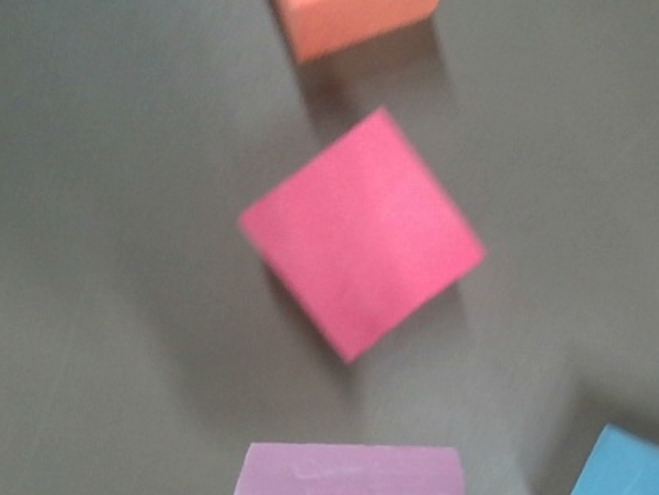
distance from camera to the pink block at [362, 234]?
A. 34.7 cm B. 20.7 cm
B. 20.7 cm
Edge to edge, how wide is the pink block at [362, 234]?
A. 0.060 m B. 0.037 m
A. 0.060 m
